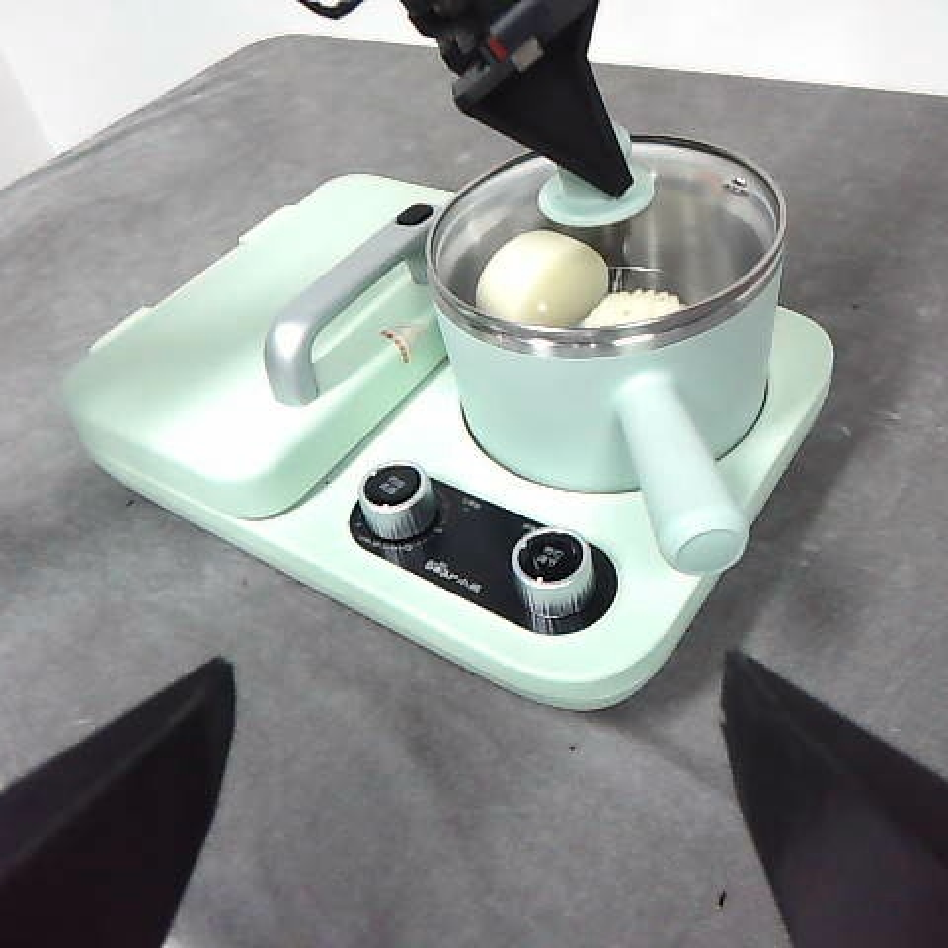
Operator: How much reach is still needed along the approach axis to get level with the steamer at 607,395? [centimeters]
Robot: Estimated 24.3 centimeters.
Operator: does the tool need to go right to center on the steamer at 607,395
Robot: Yes.
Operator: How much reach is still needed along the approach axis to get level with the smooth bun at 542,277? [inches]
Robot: Approximately 12.4 inches.
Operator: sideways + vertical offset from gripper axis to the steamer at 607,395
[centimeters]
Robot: Move the gripper 5.4 centimeters to the right and 3.0 centimeters down.
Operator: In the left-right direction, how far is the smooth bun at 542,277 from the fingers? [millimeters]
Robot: My estimate is 31 millimeters to the right.
